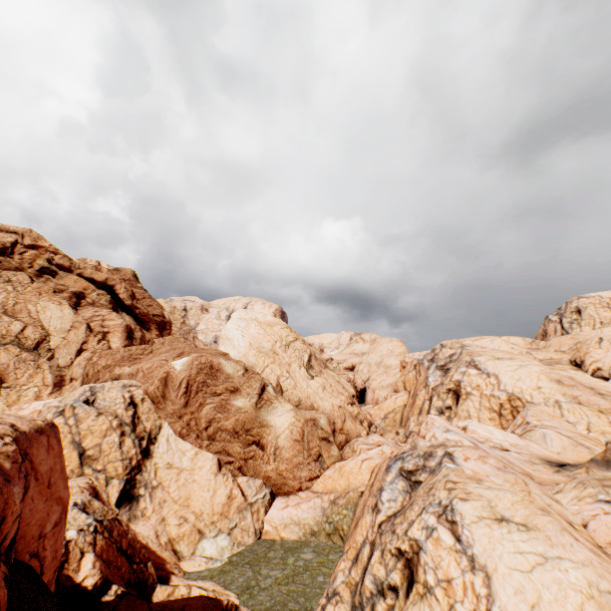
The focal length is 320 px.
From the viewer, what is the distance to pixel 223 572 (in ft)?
61.6

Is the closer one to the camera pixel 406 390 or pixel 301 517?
pixel 301 517

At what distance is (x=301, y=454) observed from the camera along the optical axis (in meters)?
28.5

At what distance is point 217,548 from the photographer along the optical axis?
21.2m

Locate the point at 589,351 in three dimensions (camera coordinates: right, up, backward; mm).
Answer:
(35984, -5890, -40427)

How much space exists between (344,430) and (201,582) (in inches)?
795

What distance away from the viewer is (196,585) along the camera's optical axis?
662 inches

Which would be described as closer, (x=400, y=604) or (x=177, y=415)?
(x=400, y=604)

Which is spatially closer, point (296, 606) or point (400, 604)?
point (400, 604)

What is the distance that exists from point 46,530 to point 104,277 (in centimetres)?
4098

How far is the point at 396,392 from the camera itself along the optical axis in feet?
204

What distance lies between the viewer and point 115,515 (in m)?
16.2

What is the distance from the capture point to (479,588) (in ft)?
34.2

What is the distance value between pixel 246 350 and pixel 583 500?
32118mm

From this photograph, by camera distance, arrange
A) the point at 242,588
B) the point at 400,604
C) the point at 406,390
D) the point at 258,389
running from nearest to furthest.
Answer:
the point at 400,604, the point at 242,588, the point at 258,389, the point at 406,390

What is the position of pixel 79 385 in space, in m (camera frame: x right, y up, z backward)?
(-22.37, -7.95, -31.66)

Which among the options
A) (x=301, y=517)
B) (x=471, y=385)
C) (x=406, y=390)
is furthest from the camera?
(x=406, y=390)

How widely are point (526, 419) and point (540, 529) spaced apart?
763 inches

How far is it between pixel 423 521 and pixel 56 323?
36.6m

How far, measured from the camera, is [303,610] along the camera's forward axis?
50.3 ft

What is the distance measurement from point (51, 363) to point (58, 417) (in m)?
9.77

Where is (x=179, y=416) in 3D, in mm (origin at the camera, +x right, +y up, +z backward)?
(-10535, -9332, -26880)

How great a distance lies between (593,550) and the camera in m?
11.2
